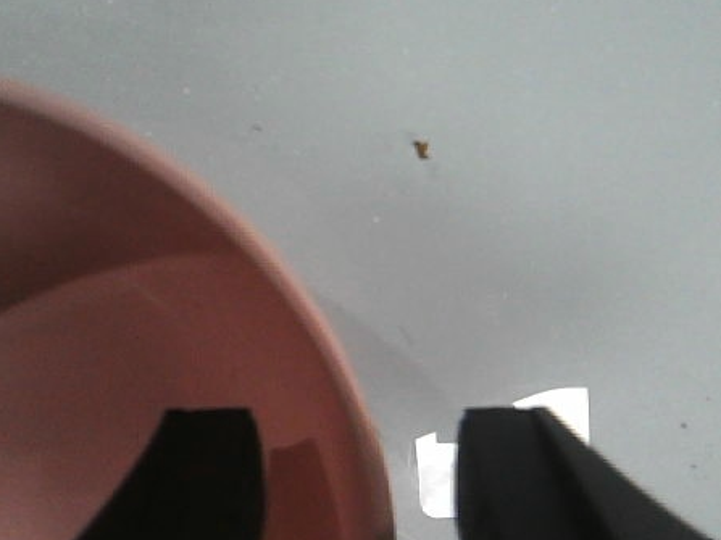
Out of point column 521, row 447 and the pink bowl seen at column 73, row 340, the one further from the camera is the pink bowl seen at column 73, row 340.
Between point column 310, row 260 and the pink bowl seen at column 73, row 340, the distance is 0.050 metres.
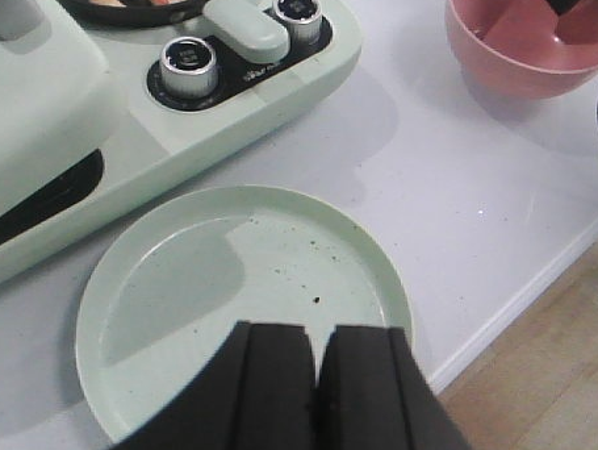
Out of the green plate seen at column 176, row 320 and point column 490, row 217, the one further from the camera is point column 490, row 217.
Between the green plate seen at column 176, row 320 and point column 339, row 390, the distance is 0.293 metres.
